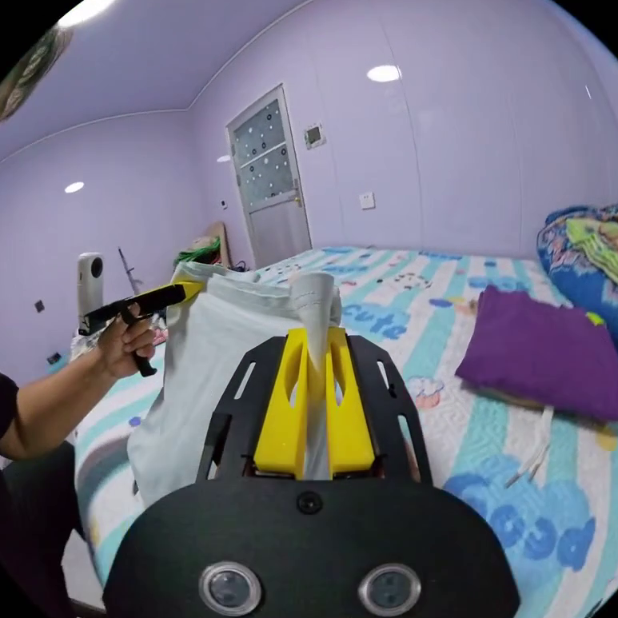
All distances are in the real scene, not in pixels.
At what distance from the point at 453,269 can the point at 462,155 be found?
2.163 ft

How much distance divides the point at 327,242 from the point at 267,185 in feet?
2.791

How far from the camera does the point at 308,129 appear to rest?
55.03 inches

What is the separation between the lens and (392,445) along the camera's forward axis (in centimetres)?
5.8

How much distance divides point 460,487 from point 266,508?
277mm

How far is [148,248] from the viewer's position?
2344 mm

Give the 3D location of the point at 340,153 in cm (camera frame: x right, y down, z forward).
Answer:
(20.5, -105.2, 132.8)

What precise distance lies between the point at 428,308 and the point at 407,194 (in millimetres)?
918

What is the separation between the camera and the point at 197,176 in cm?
262.4

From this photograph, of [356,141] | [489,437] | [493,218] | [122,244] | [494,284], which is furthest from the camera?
[122,244]

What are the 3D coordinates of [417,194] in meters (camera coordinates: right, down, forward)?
(0.614, -0.670, 1.124)

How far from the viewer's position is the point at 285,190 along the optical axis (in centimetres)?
181.3

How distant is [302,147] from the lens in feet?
4.919

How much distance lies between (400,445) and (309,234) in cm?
188.4

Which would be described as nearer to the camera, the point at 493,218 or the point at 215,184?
the point at 493,218

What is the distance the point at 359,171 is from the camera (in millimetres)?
1301

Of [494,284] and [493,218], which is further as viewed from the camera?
[493,218]

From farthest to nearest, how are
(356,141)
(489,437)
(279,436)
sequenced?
(356,141) > (489,437) > (279,436)

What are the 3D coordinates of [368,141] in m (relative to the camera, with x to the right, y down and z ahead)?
(0.358, -1.052, 1.166)

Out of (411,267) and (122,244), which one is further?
(122,244)

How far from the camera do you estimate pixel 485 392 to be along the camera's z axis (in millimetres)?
281

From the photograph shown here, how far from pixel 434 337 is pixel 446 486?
0.327 m

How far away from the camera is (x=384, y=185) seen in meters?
1.231
